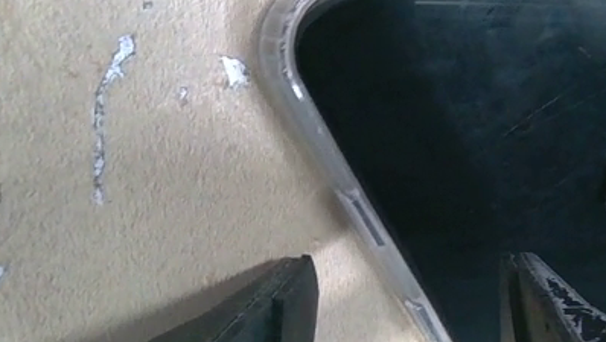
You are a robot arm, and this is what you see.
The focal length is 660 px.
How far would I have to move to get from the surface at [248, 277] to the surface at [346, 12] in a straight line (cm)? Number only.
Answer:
6.1
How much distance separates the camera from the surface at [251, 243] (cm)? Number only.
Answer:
14.7
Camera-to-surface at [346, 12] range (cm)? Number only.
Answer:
12.6
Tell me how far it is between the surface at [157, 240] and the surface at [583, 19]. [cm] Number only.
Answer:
9.9
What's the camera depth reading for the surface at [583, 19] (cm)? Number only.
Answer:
13.3
